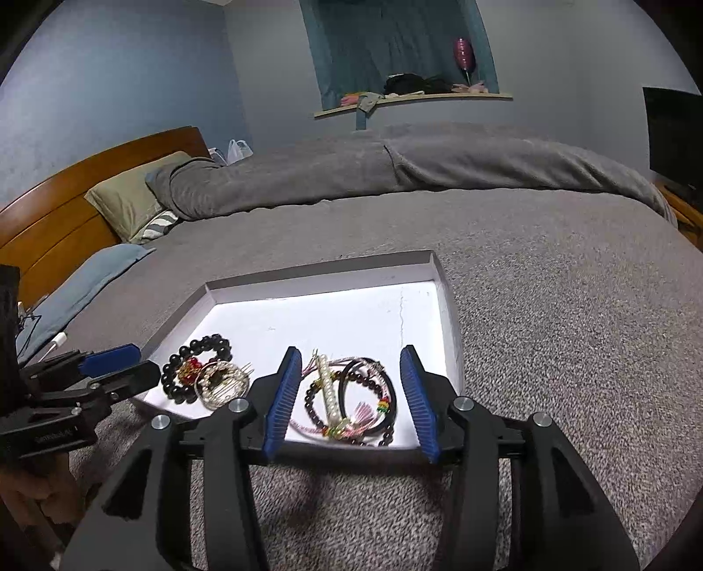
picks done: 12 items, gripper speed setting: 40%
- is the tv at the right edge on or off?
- Looks off, screen is dark
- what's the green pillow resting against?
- The green pillow is leaning against the wooden headboard.
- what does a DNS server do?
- It translates domain names into IP addresses.
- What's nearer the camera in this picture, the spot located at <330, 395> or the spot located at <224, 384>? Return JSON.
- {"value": "spot located at <330, 395>"}
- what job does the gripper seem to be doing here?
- It looks like it's picking up or sorting bracelets and other jewelry.
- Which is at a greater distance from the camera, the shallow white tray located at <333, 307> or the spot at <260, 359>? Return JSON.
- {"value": "shallow white tray located at <333, 307>"}
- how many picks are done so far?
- 12 items have been picked so far.
